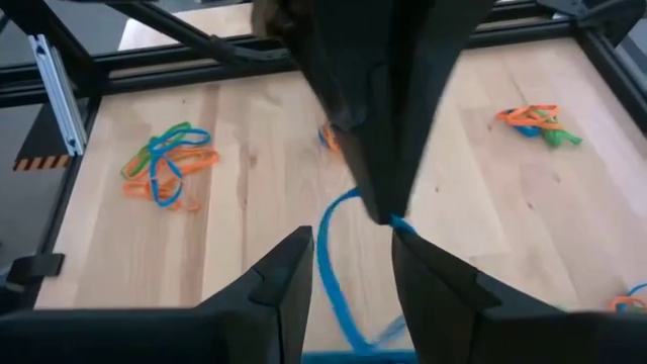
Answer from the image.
<question>I need to know: is the spot at (218, 176) nearer the camera than the spot at (564, 261) is?</question>
<answer>nope</answer>
<question>Does the spot at (471, 244) appear closer to the camera than the spot at (369, 160) in this picture?</question>
<answer>nope</answer>
<question>Compute the norm of the vector from the spot at (475, 79) to the spot at (471, 244). Give it in metres. Reply in plain English.</question>
<answer>In the real scene, the spot at (475, 79) and the spot at (471, 244) are separated by 0.247 metres, point to point.</answer>
